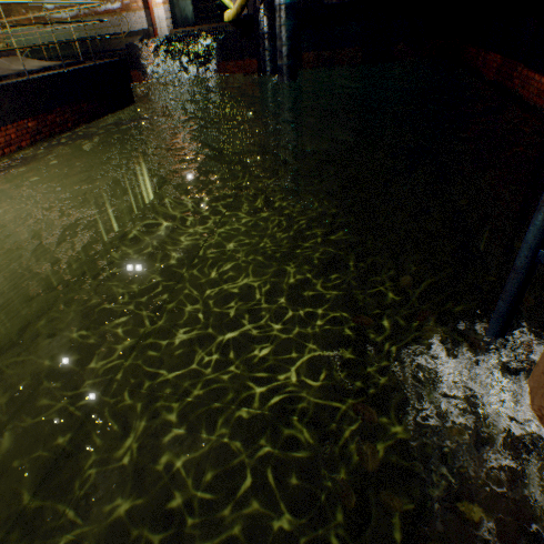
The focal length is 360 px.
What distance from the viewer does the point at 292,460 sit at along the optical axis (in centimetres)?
570

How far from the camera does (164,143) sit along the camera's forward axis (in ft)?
55.5

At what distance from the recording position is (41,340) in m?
7.36

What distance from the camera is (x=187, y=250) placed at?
36.2 ft

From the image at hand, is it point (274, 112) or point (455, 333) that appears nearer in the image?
point (455, 333)

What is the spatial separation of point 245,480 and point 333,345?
3273 millimetres

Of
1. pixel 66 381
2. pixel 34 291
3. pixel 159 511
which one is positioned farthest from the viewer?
pixel 34 291

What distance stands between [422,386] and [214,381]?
12.6 feet

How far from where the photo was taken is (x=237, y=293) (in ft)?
31.3

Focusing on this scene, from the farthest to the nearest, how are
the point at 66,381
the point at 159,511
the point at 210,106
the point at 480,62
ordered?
the point at 210,106 > the point at 480,62 > the point at 66,381 > the point at 159,511

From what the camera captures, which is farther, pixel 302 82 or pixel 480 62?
pixel 302 82

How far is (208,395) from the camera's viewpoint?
668cm

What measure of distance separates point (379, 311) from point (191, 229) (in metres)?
6.89

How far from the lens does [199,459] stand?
581 cm

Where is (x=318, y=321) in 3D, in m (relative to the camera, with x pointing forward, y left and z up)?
(8.46, -1.05, -1.18)

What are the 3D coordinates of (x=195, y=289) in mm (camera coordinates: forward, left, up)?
(9610, 2118, -481)

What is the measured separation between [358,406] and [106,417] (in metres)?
6.06

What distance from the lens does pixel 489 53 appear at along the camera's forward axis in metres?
9.19

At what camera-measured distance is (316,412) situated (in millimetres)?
6309

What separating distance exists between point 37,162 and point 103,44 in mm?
12460

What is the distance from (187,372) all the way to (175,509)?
258 centimetres

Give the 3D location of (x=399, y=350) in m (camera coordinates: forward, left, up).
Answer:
(7.22, -2.49, -1.56)

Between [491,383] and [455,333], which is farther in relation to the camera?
[455,333]
